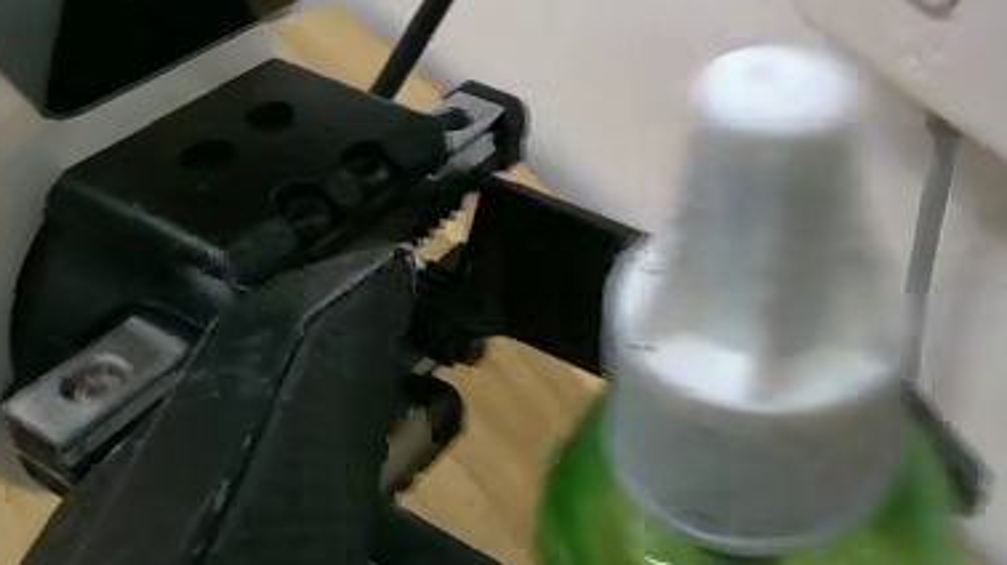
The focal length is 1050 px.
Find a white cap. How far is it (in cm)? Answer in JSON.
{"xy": [755, 323], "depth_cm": 9.9}
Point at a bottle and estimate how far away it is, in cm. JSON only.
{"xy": [747, 510], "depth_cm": 10.5}
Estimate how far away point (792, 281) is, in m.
0.10
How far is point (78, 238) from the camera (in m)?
0.13
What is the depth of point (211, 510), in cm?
6.2
